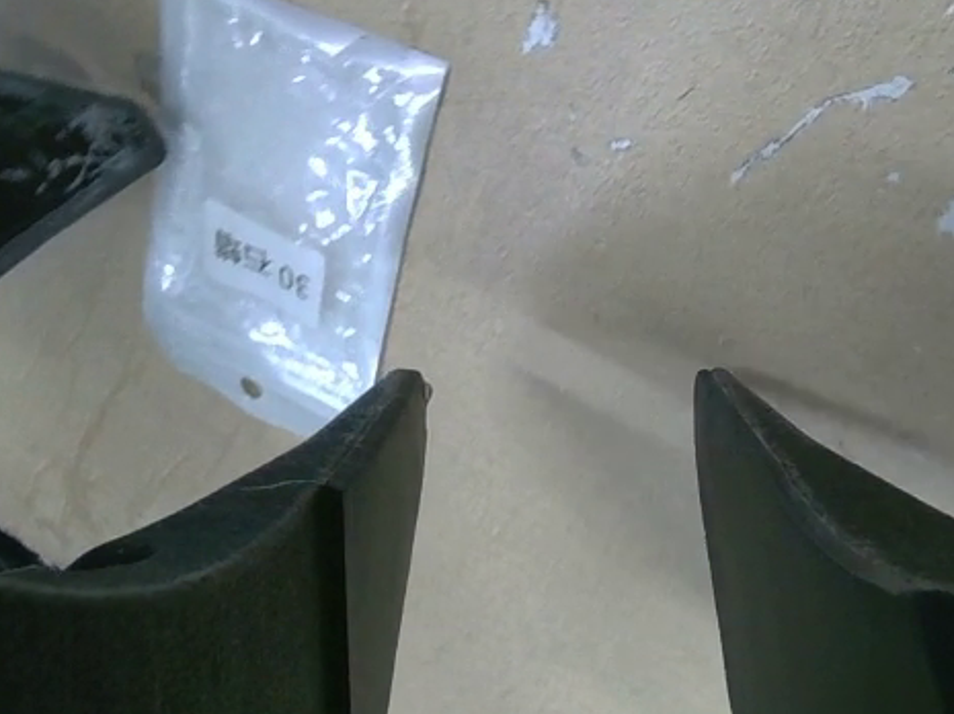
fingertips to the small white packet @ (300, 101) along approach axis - 2.1 inches.
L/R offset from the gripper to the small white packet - 1.9 inches left.
